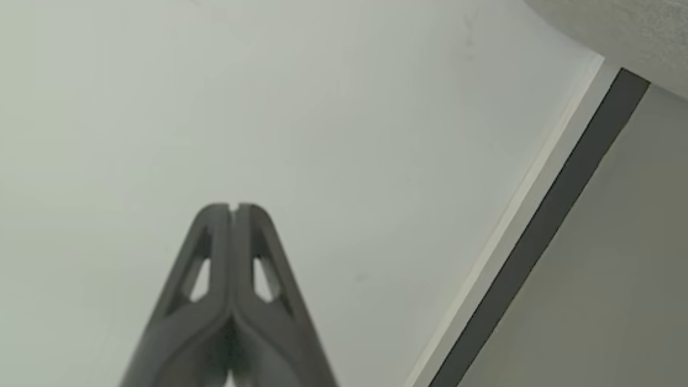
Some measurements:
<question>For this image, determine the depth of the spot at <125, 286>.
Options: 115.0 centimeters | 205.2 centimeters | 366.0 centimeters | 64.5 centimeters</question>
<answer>64.5 centimeters</answer>
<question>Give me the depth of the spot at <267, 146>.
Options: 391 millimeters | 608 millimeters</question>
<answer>608 millimeters</answer>
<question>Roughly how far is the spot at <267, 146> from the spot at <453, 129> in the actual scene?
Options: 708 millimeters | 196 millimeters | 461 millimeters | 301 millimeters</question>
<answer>196 millimeters</answer>
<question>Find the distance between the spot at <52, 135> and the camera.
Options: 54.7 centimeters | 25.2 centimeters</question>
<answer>54.7 centimeters</answer>
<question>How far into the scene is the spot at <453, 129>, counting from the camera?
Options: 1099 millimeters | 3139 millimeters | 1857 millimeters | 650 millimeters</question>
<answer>650 millimeters</answer>
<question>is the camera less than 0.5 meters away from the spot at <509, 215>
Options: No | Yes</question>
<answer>No</answer>
